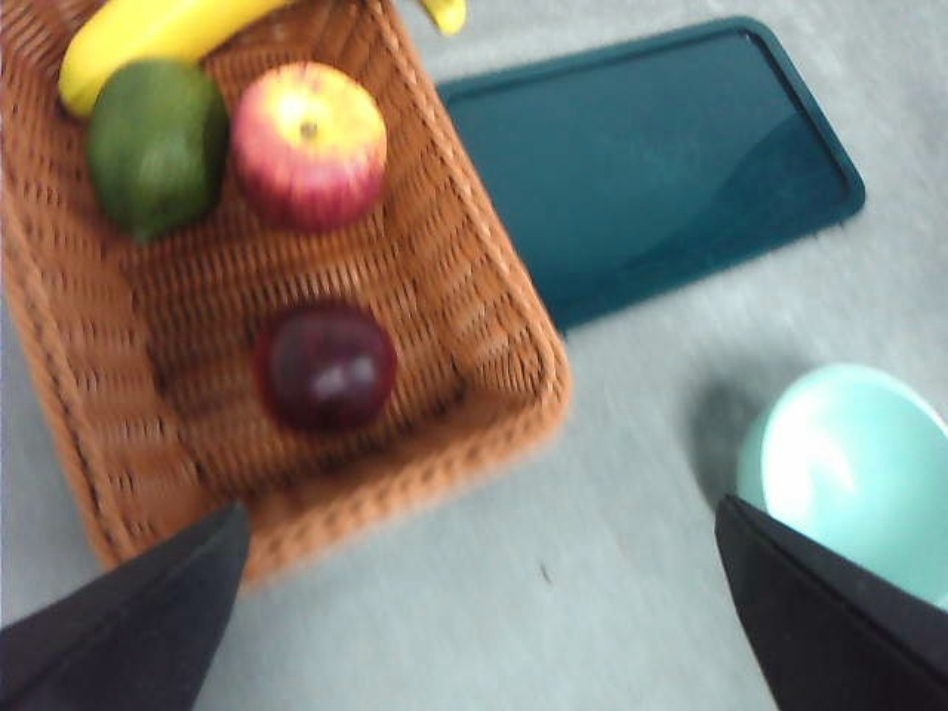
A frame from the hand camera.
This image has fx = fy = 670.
How much should the hand move in the plane perpendicular to the gripper's axis to point right at the green fruit at <156, 145>?
Answer:
Left by 140 millimetres; up by 54 millimetres.
How much should the hand move in the plane perpendicular to the gripper's axis to point right at the dark flat tray at <645, 156>?
Answer:
Right by 98 millimetres; up by 41 millimetres.
How much should the hand move in the plane perpendicular to the gripper's axis to point right at the red-yellow apple at <308, 144>?
Answer:
Left by 76 millimetres; up by 55 millimetres.
how far do the fingers have to go forward to get to the red-yellow apple at <308, 144>
Answer:
Around 195 millimetres.
Are my finger tips less than 300 millimetres off from the brown wicker basket at <489, 296>? Answer yes or no.
Answer:
Yes.
Is the dark maroon plum at <323, 366> within a radius of 300 millimetres around the gripper fingertips? Answer yes or no.
Answer:
Yes.
